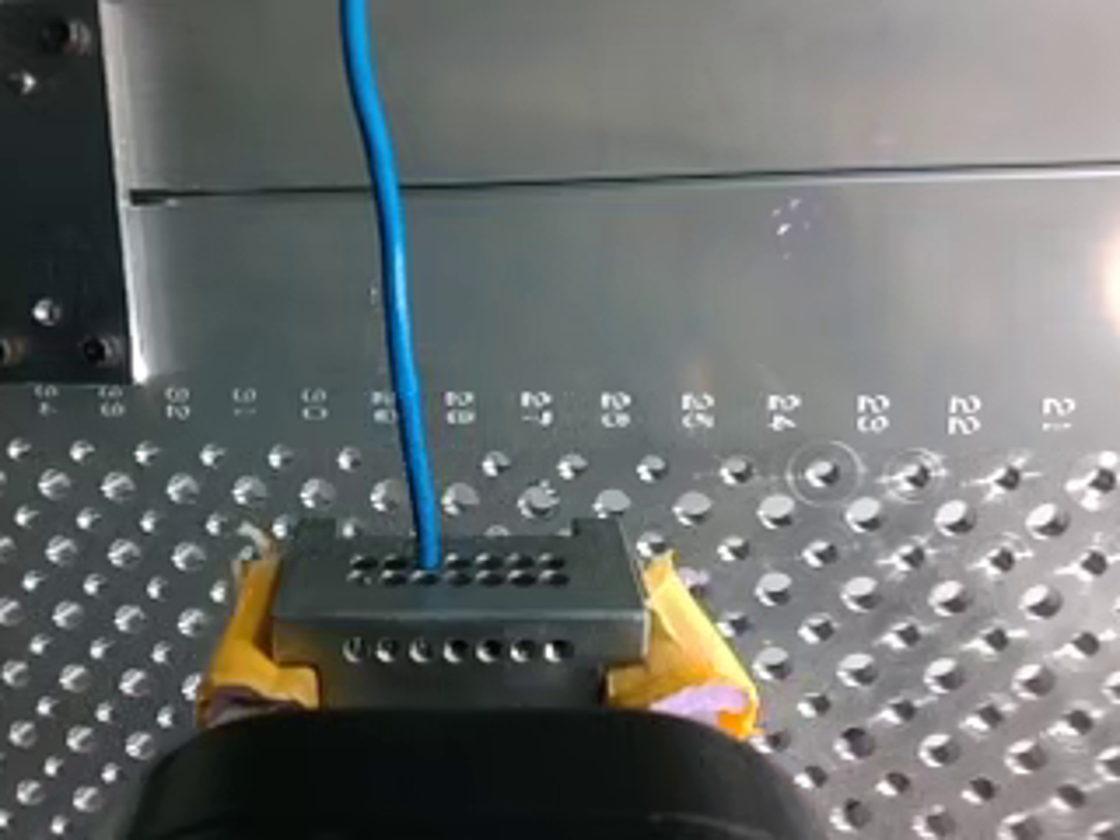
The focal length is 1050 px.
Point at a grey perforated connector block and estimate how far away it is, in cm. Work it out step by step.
Position in the image: (502, 628)
Endpoints: (274, 614), (645, 614)
Apparent size = 645 - 274 = 371 px
Actual size ~ 4.3 cm
Distance from the camera = focal length * actual size / apparent size = 1050 * 4.3 / 371 = 12.2 cm
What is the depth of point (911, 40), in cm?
23.3
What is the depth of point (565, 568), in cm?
13.1
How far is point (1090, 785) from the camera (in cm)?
25.8
